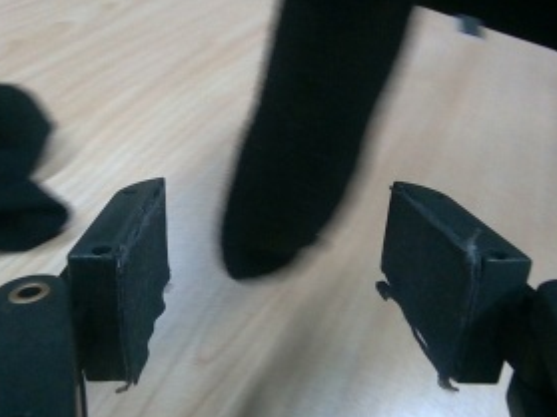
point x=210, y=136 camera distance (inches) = 9
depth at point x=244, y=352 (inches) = 6
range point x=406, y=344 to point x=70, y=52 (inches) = 10
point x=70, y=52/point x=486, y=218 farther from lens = point x=70, y=52
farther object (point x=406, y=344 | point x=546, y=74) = point x=546, y=74
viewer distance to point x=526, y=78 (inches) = 15
